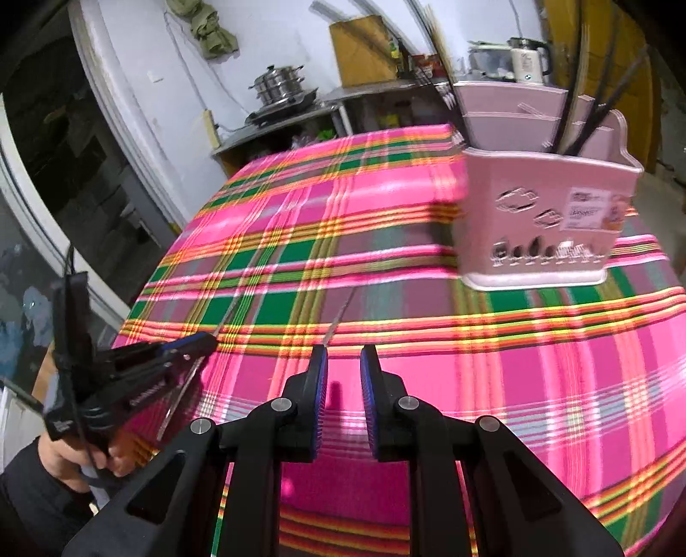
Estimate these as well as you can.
- Distance of the spot at pixel x=492, y=179 from the lens? Use millimeters. Digits only.
= 123
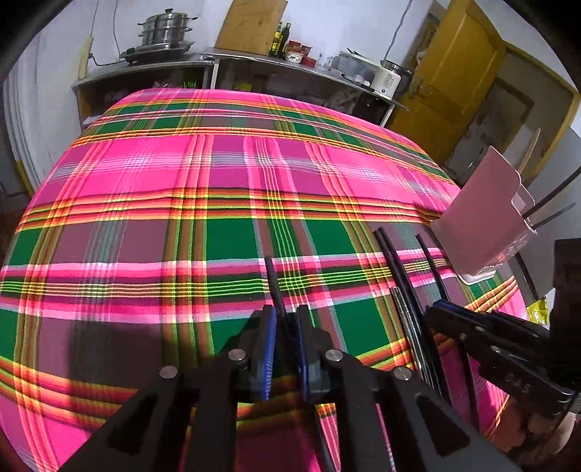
- Distance of the spot at pixel x=471, y=263 from the lens? Use millimeters. Digits only.
= 196
